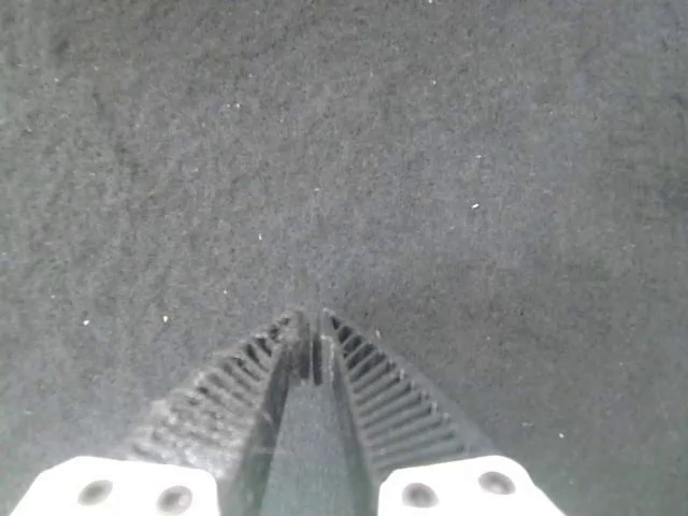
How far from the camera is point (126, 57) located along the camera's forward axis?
0.151 metres

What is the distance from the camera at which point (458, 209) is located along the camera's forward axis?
0.154 metres

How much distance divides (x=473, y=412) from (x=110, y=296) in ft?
0.383

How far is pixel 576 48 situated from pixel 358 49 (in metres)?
0.064

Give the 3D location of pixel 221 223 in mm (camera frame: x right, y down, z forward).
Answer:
(-35, -8, 147)

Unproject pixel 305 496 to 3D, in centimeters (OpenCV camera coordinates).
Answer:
(-1.0, 7.4, 14.7)

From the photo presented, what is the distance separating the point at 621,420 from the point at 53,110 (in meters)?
0.203

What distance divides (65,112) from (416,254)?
116 mm

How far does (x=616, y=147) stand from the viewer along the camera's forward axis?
0.146 meters

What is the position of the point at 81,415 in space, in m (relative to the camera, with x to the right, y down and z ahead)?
(-0.075, 0.048, 0.143)

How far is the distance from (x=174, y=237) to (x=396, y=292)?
2.74 inches

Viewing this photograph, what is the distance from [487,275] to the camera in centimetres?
15.4

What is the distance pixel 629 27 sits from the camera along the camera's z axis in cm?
14.2

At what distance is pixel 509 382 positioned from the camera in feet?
0.506

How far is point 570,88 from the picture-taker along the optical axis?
0.143 meters

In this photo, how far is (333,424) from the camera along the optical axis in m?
0.148

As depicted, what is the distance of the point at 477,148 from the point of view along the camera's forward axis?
0.508 ft

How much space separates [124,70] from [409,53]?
0.087 m
